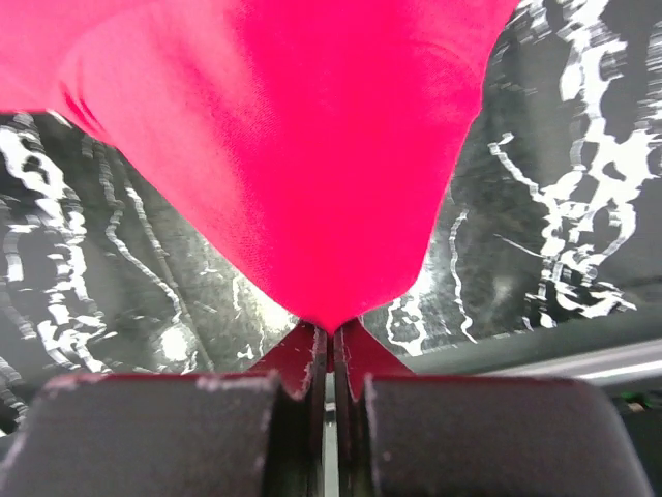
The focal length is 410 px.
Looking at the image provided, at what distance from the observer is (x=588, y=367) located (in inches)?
10.54

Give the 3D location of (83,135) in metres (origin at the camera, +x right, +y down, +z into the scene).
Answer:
(-0.142, -0.067, 0.226)

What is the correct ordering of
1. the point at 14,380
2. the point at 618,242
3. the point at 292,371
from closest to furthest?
the point at 292,371
the point at 618,242
the point at 14,380

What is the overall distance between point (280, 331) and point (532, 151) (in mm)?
184

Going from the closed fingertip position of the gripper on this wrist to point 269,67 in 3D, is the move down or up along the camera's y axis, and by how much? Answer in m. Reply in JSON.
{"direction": "up", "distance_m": 0.105}

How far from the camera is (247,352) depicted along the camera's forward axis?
274 millimetres

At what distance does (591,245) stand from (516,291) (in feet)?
0.16

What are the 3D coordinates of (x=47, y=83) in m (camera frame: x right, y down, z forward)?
(-0.146, -0.086, 0.203)

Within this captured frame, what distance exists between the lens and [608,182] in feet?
0.72

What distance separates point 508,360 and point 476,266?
8.3 centimetres

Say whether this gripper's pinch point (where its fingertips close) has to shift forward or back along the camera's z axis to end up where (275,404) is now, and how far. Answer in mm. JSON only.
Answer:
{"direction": "back", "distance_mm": 108}

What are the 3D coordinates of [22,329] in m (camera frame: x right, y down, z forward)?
(-0.218, 0.053, 0.279)

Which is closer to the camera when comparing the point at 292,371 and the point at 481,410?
the point at 481,410

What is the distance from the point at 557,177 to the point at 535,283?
0.06 metres

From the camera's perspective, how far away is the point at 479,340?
0.855ft

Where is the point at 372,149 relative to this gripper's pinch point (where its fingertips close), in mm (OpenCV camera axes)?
(20, -69, 46)

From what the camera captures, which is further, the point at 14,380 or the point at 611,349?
the point at 14,380

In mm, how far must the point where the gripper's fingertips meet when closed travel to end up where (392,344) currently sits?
129

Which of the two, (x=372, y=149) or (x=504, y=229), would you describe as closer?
(x=372, y=149)

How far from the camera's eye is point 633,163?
0.21 meters

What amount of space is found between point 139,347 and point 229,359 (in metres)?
0.06

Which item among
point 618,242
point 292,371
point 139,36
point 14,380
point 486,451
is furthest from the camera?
point 14,380

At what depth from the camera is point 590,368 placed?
26.7 centimetres

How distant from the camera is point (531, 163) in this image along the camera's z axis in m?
0.22

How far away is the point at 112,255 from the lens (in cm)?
25.3

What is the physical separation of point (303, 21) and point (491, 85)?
9.9 centimetres

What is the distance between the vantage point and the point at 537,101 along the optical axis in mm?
207
